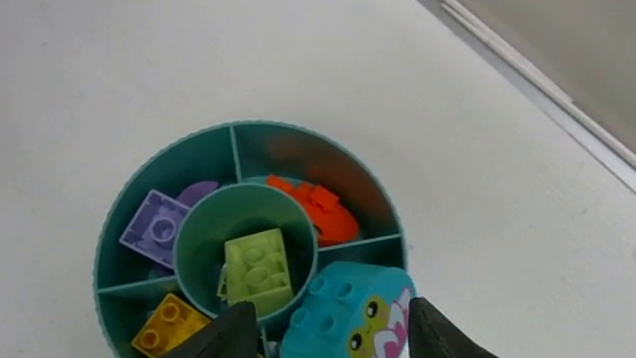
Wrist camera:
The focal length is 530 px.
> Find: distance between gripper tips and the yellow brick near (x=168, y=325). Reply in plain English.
14.6 centimetres from the fingertips.
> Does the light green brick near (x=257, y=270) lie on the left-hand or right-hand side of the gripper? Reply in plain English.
Left!
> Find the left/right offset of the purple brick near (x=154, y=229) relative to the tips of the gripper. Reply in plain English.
Roughly 9.4 centimetres to the left for the purple brick near (x=154, y=229).
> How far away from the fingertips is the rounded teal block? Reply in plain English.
My estimate: 6.4 centimetres.
